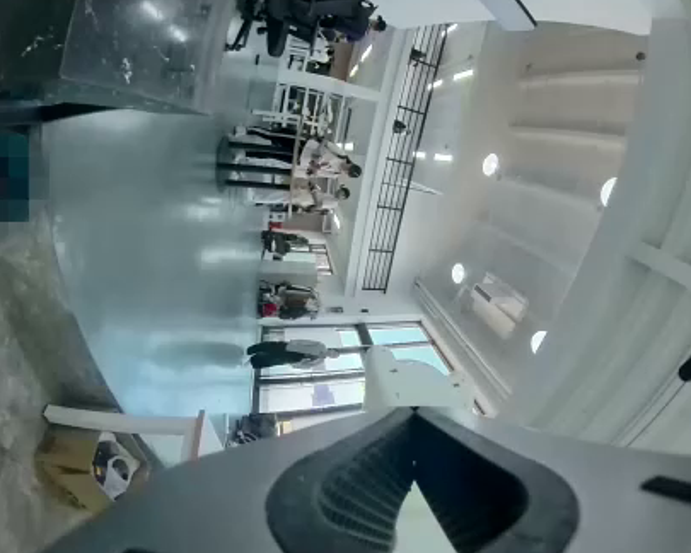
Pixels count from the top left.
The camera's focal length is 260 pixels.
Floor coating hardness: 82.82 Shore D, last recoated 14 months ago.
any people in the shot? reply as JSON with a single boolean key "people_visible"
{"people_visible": true}
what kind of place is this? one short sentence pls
It's a large indoor space with a high ceiling and a shiny floor.
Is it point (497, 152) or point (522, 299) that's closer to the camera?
Point (522, 299).
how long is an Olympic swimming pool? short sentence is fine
An Olympic swimming pool is 50 metres long.
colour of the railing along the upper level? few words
Black
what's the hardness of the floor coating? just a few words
82.82 Shore D
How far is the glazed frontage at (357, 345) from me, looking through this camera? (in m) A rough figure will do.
6.5 metres.
